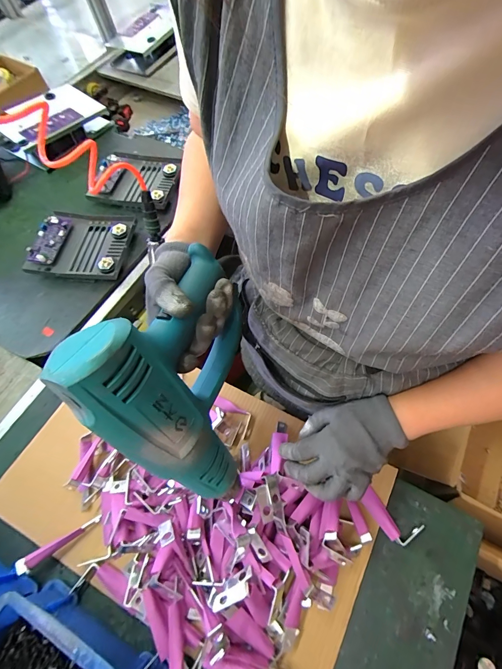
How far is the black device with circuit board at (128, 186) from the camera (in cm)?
74.0
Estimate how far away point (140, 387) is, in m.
0.300
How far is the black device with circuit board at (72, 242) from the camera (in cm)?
65.7
